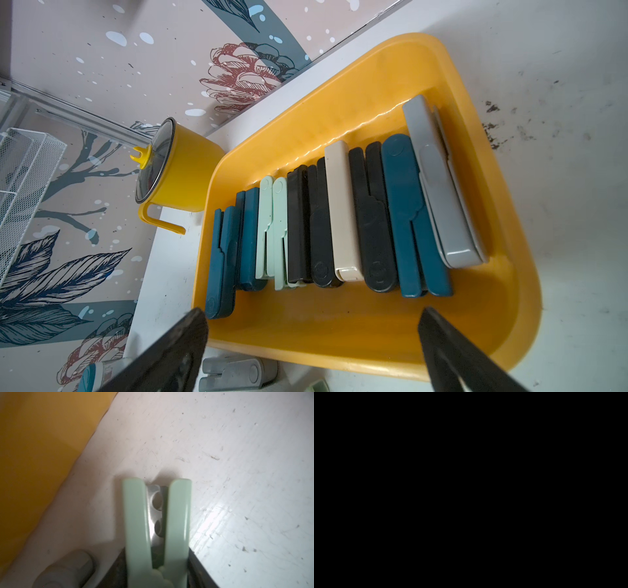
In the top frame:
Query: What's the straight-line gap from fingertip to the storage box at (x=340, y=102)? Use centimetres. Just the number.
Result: 22.1
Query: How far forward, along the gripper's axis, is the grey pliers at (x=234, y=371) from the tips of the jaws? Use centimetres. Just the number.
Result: 9.1
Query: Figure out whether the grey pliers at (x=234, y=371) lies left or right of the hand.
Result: left
